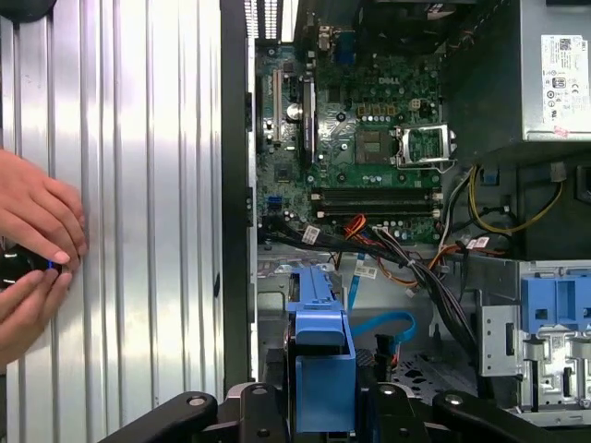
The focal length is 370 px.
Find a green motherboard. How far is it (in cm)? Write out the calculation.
Location: (372, 96)
Edges: (344, 221), (351, 63)
Size in the image = √((351 − 344)² + (221 − 63)²) = 158 px
True size ≈ 19.7 cm
Depth = focal length × true size ÷ size in the image = 370 × 19.7 ÷ 158 = 46.1 cm
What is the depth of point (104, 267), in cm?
45.1
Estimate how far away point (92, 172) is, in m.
0.450
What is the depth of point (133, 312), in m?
0.453
